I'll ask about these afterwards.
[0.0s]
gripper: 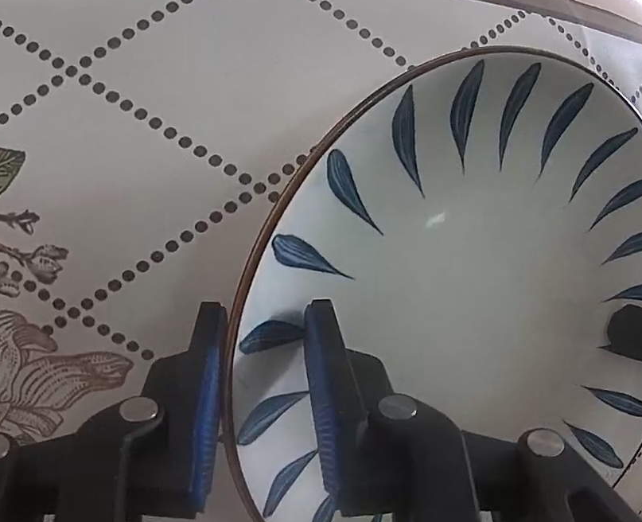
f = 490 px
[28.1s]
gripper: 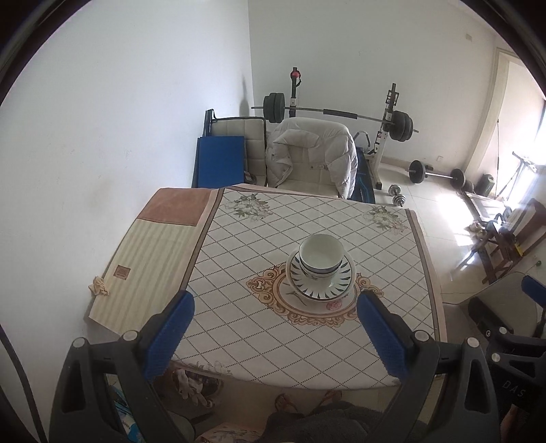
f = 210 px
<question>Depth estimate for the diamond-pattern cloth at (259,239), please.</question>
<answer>about 69.1 centimetres</answer>
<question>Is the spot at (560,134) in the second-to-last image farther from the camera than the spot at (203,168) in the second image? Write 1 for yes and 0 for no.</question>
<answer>0</answer>
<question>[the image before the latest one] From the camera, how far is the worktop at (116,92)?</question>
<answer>about 11.6 centimetres</answer>
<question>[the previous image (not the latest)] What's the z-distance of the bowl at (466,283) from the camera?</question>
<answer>about 15.3 centimetres</answer>
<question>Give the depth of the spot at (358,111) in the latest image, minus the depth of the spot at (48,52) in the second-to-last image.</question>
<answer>179.4 centimetres</answer>
